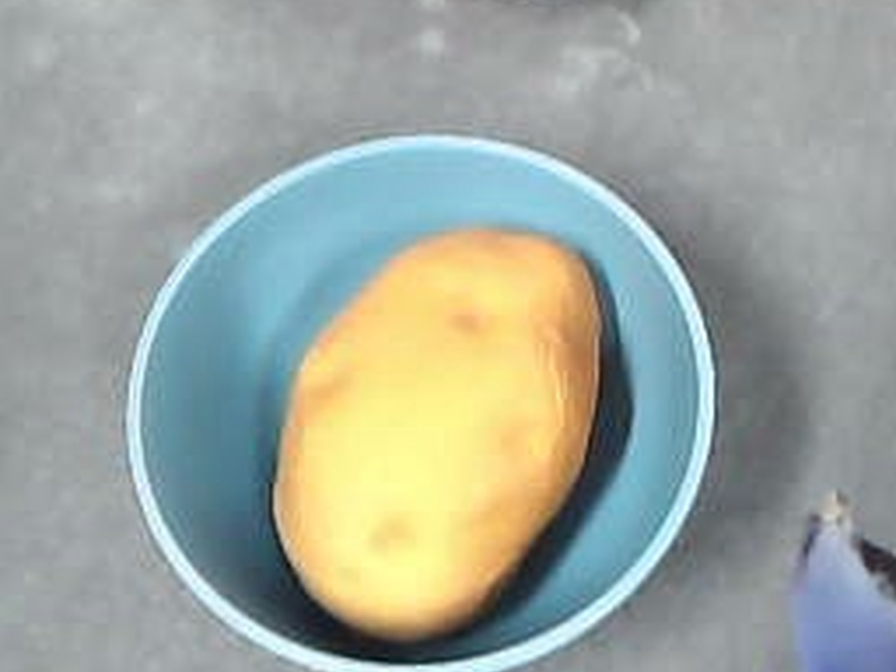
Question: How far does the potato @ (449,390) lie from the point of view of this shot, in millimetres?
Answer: 321 millimetres

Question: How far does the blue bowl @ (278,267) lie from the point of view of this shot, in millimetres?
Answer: 363 millimetres

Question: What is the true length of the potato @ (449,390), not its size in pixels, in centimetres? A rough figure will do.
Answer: 9 centimetres

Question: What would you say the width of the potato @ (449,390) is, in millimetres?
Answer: 61 millimetres

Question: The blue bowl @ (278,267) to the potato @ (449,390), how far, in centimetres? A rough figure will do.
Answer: 6 centimetres

